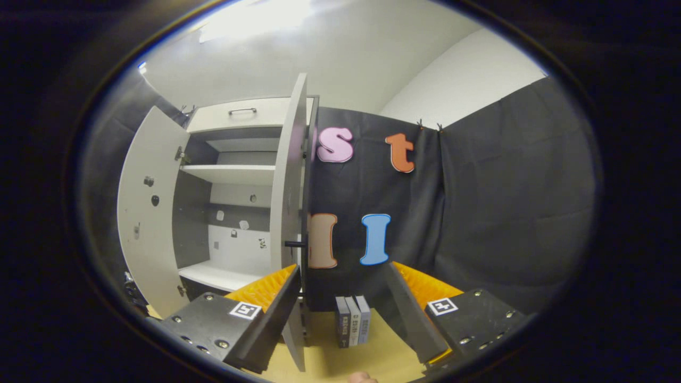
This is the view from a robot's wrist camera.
The 3D distance between pixel (317, 308) and pixel (354, 317) comes to 0.416 metres.
Measured from the camera, pixel (354, 317) is 0.430 metres away.
The z-distance from the camera to pixel (317, 308) is 0.728 metres.
The range from the camera to pixel (426, 116) is 1.221 metres.
Between pixel (449, 90) and pixel (313, 280), the one that comes first in depth is pixel (313, 280).
From the lens, pixel (430, 130) is about 0.981 metres away.
From the lens, pixel (432, 179) is about 0.869 metres away.
Pixel (426, 116) lies at a distance from pixel (430, 130) of about 0.398 metres.
